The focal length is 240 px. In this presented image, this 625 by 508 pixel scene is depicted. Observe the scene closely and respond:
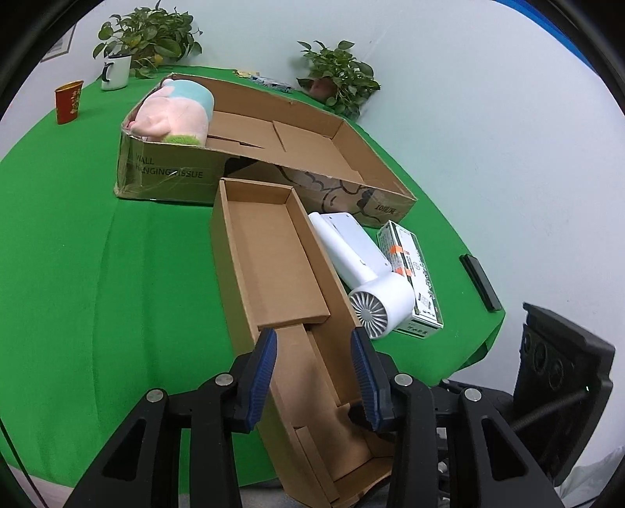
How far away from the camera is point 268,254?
19.1 cm

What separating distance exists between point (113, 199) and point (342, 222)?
0.272 m

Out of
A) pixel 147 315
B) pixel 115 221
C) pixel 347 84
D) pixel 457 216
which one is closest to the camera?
pixel 147 315

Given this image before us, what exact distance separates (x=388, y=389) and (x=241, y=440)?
0.129 metres

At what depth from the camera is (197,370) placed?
5.91 inches

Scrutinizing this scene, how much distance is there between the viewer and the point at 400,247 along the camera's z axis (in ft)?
1.069

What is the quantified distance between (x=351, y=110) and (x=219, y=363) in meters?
1.188

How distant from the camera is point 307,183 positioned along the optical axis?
26.8 cm

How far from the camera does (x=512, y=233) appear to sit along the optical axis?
1.668 feet

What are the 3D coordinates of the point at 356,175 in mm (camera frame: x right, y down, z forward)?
(91, -194, 464)

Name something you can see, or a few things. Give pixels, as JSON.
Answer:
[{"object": "green worktop", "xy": [98, 274]}]

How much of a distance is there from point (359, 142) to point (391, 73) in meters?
0.760

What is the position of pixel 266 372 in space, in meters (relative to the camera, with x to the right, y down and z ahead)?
(-0.019, 0.042, 0.090)

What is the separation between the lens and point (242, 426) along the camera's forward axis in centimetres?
6.1

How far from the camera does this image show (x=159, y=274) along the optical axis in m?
0.176

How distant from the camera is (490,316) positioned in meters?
0.439

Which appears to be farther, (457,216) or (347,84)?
(347,84)

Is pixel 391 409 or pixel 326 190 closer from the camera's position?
pixel 391 409
